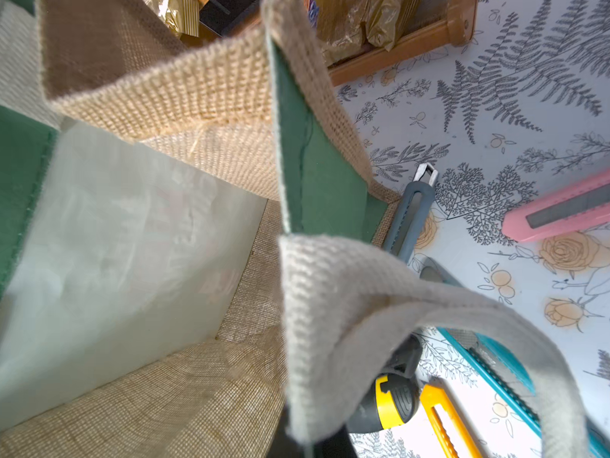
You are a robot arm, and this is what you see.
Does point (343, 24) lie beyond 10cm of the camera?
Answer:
yes
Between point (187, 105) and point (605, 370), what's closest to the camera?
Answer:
Point (187, 105) is nearer the lens.
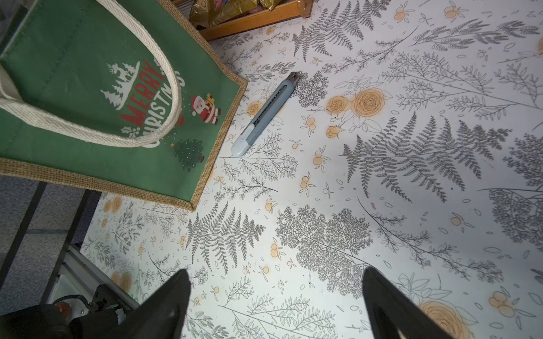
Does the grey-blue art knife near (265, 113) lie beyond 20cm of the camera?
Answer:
yes
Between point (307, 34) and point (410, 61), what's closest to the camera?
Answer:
Point (410, 61) is nearer the lens.
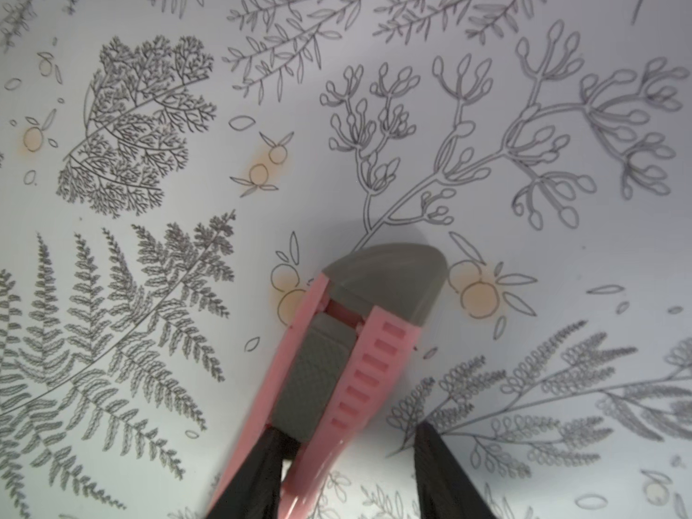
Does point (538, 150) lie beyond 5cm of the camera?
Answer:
yes
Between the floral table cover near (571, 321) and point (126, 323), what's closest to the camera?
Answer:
The floral table cover near (571, 321) is nearer the lens.
